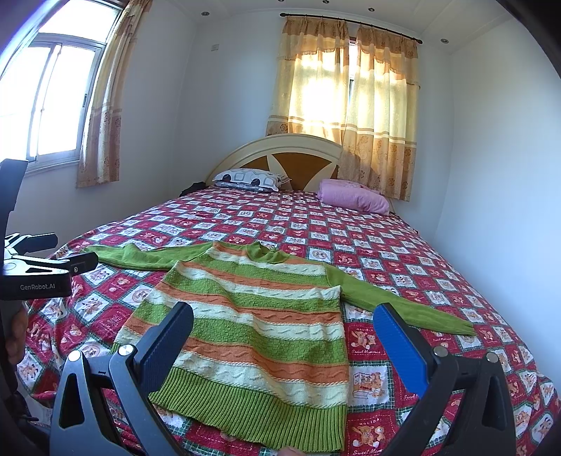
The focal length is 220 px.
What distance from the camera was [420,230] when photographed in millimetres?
1986

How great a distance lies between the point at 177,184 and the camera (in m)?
2.18

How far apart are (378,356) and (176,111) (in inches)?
103.40

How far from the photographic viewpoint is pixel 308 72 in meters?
1.61

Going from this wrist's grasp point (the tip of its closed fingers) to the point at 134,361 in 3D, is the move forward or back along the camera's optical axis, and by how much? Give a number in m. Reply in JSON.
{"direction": "back", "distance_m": 0.071}

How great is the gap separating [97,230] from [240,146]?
5.373 feet

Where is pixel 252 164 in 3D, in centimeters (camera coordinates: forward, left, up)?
(198.1, 28.3, 75.1)

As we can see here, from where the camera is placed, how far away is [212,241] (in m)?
0.66

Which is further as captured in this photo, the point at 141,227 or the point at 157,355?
the point at 141,227

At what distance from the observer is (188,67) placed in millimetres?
1720

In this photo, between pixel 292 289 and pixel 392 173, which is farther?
pixel 392 173

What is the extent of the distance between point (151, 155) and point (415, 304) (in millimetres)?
2252

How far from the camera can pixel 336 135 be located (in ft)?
5.92

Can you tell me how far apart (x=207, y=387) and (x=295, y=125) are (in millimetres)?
2067

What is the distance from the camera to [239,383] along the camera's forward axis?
24.2 centimetres

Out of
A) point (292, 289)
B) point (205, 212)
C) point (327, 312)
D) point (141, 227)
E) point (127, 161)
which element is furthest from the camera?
point (127, 161)

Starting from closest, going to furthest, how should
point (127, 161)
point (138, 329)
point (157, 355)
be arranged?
point (157, 355) → point (138, 329) → point (127, 161)

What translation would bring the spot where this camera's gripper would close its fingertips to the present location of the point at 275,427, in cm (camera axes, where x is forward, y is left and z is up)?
(6.2, 1.0, -18.8)

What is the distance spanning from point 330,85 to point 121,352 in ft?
7.41

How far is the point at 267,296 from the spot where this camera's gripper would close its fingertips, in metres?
0.33

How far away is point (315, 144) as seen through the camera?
1.83m

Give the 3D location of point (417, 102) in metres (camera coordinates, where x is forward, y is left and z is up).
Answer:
(1.489, -1.347, 1.391)

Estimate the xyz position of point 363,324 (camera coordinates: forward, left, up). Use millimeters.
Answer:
(381, -158, -161)

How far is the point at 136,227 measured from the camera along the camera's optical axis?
0.73 meters

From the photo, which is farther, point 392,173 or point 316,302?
point 392,173

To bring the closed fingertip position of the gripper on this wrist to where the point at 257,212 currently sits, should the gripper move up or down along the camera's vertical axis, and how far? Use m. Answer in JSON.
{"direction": "up", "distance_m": 0.195}

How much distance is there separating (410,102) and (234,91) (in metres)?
1.80
